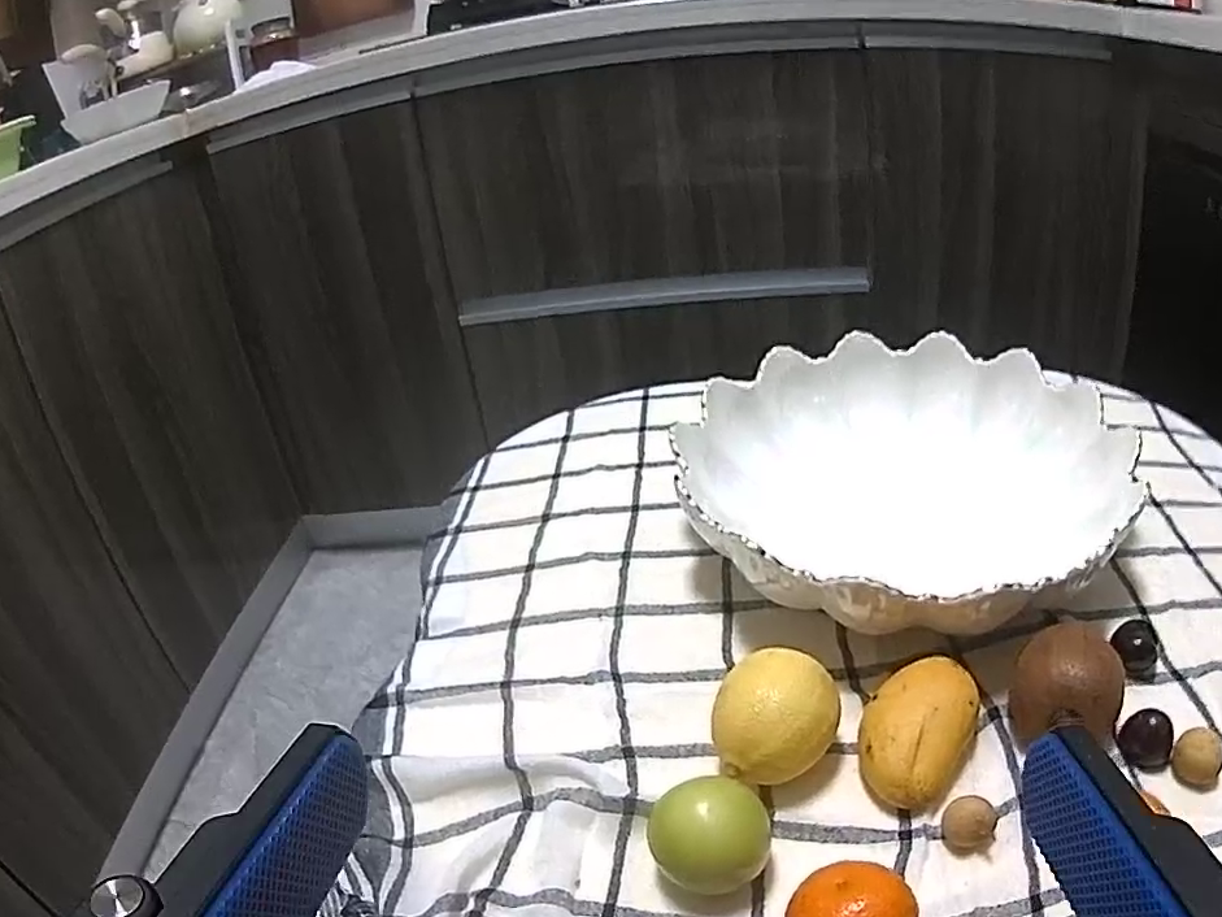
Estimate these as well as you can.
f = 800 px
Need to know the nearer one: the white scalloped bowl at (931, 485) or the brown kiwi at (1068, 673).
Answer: brown kiwi
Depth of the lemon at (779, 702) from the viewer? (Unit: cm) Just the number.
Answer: 33
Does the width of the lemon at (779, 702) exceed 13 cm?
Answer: no
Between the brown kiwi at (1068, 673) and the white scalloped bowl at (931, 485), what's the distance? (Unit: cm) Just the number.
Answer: 22
